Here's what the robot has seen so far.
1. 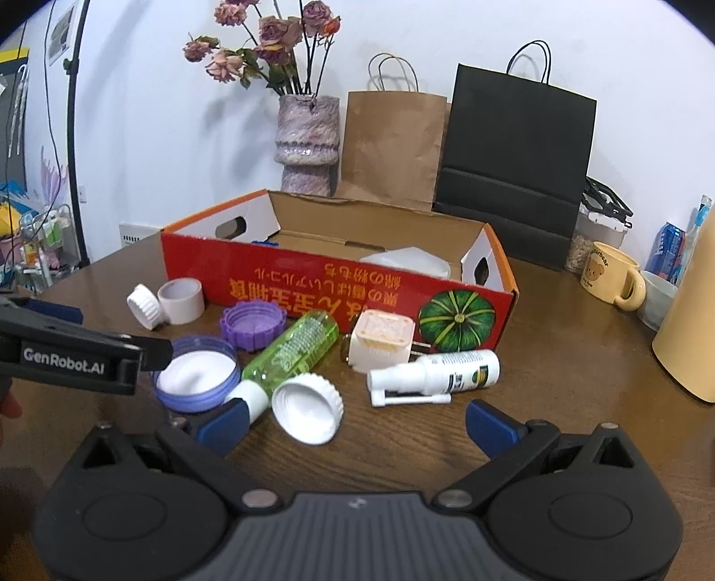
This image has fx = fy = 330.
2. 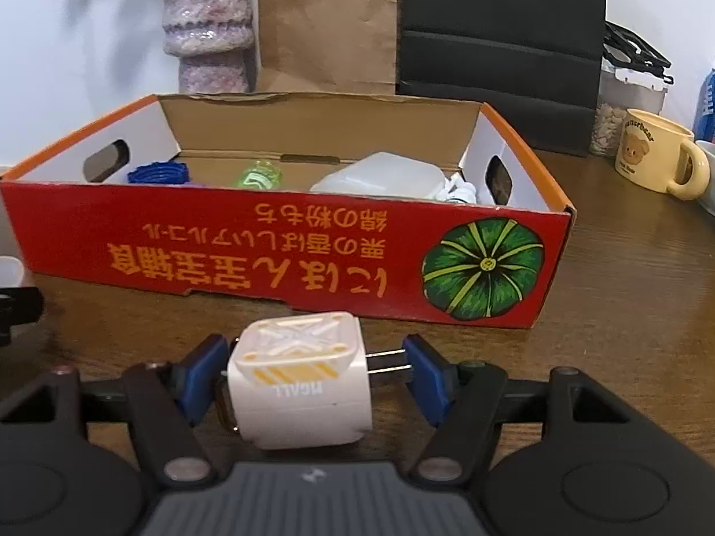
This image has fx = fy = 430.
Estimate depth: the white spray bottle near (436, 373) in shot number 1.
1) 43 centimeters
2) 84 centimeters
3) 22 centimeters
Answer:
3) 22 centimeters
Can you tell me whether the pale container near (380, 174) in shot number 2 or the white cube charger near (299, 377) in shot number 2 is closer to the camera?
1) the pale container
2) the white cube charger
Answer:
2) the white cube charger
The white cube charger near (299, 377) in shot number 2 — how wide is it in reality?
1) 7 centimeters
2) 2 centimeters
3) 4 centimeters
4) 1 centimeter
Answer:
3) 4 centimeters
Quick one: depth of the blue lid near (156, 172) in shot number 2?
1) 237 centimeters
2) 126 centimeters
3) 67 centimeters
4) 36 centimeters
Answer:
4) 36 centimeters
